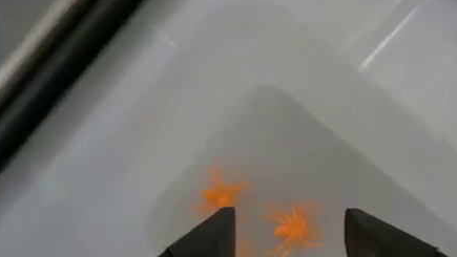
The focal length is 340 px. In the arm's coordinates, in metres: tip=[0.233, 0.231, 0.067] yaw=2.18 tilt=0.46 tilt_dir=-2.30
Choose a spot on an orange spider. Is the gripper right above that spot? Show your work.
Orange spider: at (295, 229)
Where the gripper would land: (295, 213)
Offset right in the image ≈ 0.000 m
Offset up in the image ≈ -0.009 m
Image right, in the arm's axes = (cos(yaw), sin(yaw)) = (cos(2.18), sin(2.18)) = (-0.572, 0.820)
Image up, in the arm's axes = (-sin(yaw), cos(yaw)) = (-0.820, -0.572)
Move = offset right · image right + offset up · image up = 0.000 · (-0.572, 0.820) + (-0.009) · (-0.820, -0.572) = (0.007, 0.005) m
Target = tip + move = (0.233, 0.231) + (0.007, 0.005) = (0.240, 0.236) m
Length of the move = √(0.007² + 0.005²) = 0.009 m
Lined up (within 0.02 m)? 0.009 < 0.02, so yes
